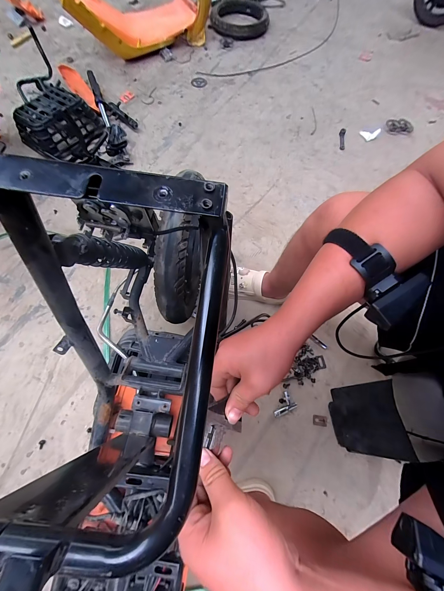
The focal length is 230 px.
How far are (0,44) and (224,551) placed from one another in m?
2.263

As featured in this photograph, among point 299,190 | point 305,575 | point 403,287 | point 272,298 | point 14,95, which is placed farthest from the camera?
point 14,95

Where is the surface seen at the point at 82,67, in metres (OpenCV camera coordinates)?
(-0.737, -1.202, 1.218)

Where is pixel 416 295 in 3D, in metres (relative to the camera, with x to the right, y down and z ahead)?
(0.213, 0.000, 0.253)

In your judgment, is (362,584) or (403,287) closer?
(362,584)

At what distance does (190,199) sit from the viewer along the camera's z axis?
0.181m

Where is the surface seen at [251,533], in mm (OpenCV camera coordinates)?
(23, 187, 181)

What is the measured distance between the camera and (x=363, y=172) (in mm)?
1065

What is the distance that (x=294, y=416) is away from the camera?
2.338ft

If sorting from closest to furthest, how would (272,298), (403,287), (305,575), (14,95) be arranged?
(305,575)
(403,287)
(272,298)
(14,95)

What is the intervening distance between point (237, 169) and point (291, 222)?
34.8cm

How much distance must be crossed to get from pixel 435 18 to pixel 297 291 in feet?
8.432

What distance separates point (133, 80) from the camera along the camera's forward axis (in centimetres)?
119.9

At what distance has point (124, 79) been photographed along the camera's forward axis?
1196 mm

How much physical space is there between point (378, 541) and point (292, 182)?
3.587 ft

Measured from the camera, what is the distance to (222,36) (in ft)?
4.287

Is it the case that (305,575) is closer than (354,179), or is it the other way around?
(305,575)

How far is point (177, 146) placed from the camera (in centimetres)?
106.0

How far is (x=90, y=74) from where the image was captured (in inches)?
43.50

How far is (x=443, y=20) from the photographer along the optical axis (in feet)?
5.070

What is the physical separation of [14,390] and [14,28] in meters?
2.010

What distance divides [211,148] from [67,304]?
105.9cm

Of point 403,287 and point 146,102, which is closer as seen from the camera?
point 403,287
